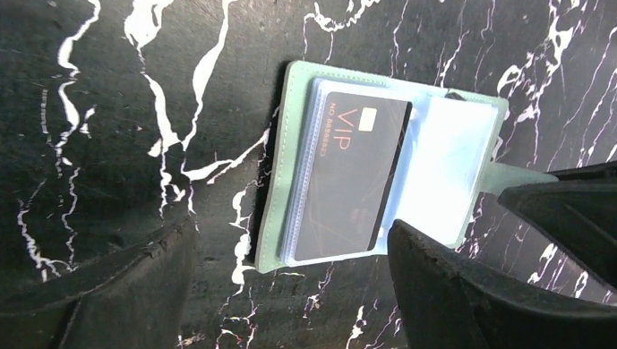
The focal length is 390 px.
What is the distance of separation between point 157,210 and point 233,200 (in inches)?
1.35

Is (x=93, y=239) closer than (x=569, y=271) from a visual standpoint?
Yes

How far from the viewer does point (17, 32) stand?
12.0 centimetres

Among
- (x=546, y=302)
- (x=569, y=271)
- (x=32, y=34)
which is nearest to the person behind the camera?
(x=546, y=302)

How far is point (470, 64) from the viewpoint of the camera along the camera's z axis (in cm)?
22.7

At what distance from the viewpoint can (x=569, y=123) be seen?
0.303 m

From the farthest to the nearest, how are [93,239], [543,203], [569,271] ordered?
[569,271] → [543,203] → [93,239]

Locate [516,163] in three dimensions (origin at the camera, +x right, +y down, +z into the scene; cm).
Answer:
(15.1, -0.8, 28.5)

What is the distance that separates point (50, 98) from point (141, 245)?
0.066 meters

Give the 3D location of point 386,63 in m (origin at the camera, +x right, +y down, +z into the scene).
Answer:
(0.039, -0.056, 0.197)

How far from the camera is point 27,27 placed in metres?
0.121

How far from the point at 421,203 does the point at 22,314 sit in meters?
0.211

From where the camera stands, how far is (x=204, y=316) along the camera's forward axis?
0.195 meters

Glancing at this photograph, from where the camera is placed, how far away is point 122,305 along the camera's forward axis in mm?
84

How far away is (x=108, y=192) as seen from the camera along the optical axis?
0.496ft

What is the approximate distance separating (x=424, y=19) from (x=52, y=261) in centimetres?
20.3

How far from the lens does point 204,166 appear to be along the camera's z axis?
0.168 meters

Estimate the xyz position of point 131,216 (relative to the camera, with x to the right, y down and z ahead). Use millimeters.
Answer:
(-74, 17, 159)

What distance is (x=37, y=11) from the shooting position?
12.1 centimetres

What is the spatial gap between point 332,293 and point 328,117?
0.116m

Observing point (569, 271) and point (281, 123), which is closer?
point (281, 123)

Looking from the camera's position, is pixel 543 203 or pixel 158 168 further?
pixel 543 203

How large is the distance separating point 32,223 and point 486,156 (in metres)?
0.247
